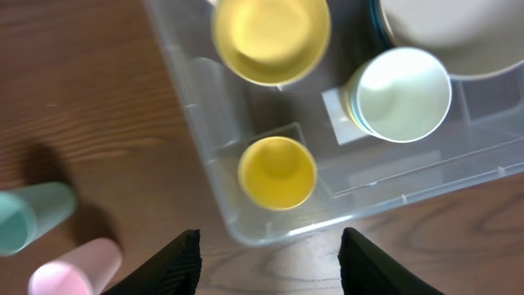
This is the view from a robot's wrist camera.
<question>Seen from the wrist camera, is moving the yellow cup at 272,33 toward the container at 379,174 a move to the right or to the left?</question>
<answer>Right</answer>
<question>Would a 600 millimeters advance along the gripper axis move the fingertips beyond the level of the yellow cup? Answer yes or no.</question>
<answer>Yes</answer>
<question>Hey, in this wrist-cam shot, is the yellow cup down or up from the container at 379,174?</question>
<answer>Up</answer>
